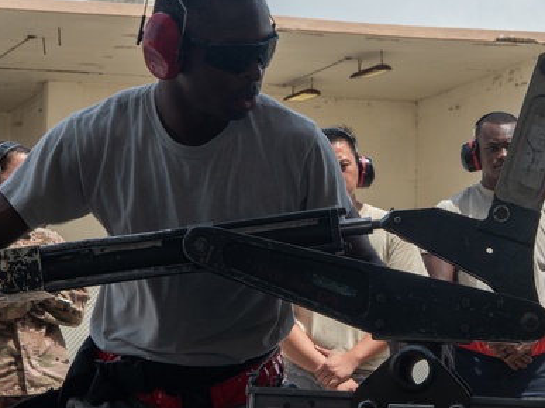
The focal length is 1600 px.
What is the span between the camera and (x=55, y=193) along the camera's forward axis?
397 cm

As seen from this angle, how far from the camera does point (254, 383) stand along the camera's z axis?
3.92 meters

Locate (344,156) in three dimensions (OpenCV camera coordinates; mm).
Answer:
(368, -242, 8251)

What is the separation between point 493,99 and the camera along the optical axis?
23.2 m

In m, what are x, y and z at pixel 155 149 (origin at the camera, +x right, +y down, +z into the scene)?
(-0.28, -0.13, 3.95)

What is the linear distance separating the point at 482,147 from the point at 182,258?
4.46 meters

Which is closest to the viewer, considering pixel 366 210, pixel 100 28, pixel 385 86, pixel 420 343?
pixel 420 343

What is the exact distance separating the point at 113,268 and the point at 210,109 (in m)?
0.91

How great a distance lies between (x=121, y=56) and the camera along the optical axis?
22.3 m

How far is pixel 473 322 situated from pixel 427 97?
2263cm

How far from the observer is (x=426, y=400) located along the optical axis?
2.81 metres

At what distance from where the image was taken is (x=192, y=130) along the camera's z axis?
392 centimetres

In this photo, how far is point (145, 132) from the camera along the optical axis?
157 inches

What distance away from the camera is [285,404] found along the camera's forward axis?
2.79m

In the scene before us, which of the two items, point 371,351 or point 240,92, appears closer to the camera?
point 240,92

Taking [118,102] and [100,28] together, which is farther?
[100,28]

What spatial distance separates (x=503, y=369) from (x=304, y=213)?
3907mm

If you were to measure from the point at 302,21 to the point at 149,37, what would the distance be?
55.1 ft

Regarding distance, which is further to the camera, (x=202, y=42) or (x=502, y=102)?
(x=502, y=102)

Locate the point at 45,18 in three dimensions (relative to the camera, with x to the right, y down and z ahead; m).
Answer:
(-2.77, -2.28, 20.24)

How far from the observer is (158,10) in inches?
151

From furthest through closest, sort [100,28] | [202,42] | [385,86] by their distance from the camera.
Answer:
[385,86]
[100,28]
[202,42]

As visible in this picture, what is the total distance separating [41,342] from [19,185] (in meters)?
3.79
